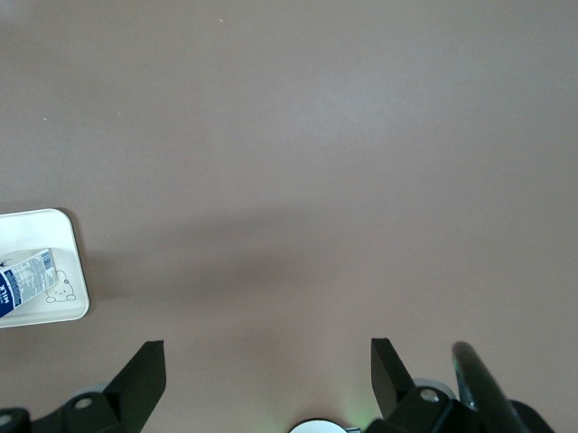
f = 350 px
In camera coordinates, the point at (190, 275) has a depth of 667mm.
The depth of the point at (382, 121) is 609mm.
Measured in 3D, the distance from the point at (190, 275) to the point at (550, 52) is 744mm.
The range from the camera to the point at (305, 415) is 716mm.
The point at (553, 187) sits 622mm from the camera.
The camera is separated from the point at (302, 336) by 684mm.
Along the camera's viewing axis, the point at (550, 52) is 582mm out.
